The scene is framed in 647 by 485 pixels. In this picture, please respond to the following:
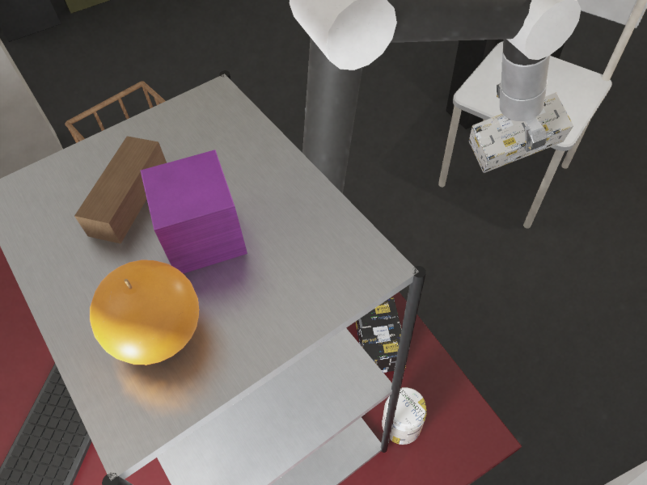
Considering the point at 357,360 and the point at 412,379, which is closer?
the point at 357,360

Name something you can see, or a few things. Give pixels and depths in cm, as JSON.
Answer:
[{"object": "box", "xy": [509, 135], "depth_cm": 103.3}, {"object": "jar", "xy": [407, 416], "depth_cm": 88.2}]

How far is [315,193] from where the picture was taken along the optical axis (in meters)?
0.54

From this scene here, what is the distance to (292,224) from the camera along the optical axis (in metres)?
0.52

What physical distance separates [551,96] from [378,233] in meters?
0.70

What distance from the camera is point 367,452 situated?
3.085 feet

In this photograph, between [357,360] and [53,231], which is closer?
[53,231]

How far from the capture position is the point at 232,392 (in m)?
0.43

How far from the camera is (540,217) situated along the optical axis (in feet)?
7.30

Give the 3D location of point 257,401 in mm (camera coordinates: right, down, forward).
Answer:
(-84, 202, 709)

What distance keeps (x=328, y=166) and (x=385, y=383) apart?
1.055ft

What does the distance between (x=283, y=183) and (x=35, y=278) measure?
238 mm

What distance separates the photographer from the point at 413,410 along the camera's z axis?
2.911 ft

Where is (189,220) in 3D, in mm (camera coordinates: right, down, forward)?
(-104, -17, 436)

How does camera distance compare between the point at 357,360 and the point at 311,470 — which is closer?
the point at 357,360

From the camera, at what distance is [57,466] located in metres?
0.94

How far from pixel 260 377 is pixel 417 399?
0.53 metres

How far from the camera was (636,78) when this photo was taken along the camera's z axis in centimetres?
267.2
